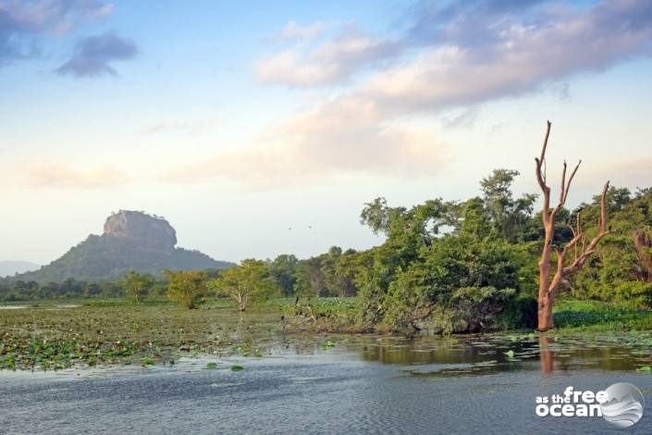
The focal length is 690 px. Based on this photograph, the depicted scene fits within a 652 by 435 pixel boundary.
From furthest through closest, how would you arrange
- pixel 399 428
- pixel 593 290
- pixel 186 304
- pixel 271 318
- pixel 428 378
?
pixel 186 304 > pixel 271 318 > pixel 593 290 > pixel 428 378 > pixel 399 428

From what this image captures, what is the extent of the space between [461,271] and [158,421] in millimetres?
22006

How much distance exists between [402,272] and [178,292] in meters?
46.3

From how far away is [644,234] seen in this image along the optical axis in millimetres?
41750

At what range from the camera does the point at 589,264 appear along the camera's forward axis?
51719 mm

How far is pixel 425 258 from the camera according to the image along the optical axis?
35.6 m

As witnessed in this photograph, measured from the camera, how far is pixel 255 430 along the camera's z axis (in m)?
13.9

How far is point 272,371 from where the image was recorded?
74.2ft

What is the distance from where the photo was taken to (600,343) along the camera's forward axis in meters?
26.2

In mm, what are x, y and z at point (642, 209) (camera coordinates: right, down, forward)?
(32266, -802, 70250)

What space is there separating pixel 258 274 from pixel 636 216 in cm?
3867

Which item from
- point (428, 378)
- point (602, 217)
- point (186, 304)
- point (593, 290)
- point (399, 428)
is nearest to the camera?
point (399, 428)

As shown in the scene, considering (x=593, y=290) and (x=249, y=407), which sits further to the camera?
(x=593, y=290)

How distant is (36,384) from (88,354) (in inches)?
273

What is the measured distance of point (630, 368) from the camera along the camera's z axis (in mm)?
19656

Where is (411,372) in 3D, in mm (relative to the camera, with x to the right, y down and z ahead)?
(2618, 4766, 21188)

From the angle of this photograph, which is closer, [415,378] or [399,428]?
[399,428]

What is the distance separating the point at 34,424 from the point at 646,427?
12585 mm

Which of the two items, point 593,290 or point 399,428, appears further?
point 593,290

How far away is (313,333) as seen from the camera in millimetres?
37125

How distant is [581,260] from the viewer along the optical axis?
32812 millimetres

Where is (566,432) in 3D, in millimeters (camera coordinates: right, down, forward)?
(4545, 4064, 13016)

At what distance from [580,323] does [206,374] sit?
19.3 m
